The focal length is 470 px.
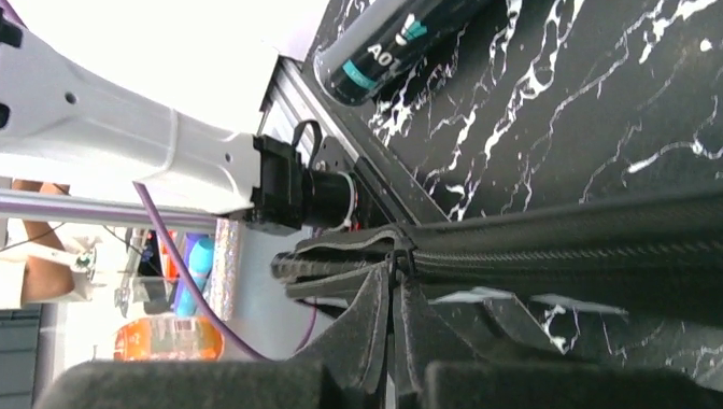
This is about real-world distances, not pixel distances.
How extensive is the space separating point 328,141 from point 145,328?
1.423 feet

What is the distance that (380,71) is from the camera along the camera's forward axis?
1.452ft

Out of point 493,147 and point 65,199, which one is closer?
point 493,147

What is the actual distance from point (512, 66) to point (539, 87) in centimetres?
3.4

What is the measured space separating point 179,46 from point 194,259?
40.7cm

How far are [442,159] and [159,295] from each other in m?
0.854

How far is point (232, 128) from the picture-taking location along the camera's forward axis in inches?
30.13

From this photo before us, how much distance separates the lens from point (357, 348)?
0.077 meters

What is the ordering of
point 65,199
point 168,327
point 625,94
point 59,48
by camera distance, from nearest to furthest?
point 625,94 < point 59,48 < point 65,199 < point 168,327

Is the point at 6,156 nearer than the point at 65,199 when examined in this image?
Yes

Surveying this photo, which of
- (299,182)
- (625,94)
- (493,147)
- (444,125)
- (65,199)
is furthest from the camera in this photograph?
(65,199)

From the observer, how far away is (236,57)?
69.9 cm

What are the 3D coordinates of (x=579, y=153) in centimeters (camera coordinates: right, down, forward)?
(14.6, -3.4, 30.0)

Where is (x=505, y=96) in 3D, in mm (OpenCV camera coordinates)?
(114, -86, 360)

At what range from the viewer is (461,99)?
0.399 m

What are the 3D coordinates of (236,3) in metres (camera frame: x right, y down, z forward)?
(-0.170, -0.275, 0.652)

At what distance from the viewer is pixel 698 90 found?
243 millimetres

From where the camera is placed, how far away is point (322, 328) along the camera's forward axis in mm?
547

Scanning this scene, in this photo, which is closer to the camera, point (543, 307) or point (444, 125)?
point (543, 307)

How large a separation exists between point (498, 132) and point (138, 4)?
502 millimetres

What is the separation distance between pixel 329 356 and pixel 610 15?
0.313 m

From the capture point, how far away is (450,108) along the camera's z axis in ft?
1.347

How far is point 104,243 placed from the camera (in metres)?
1.404
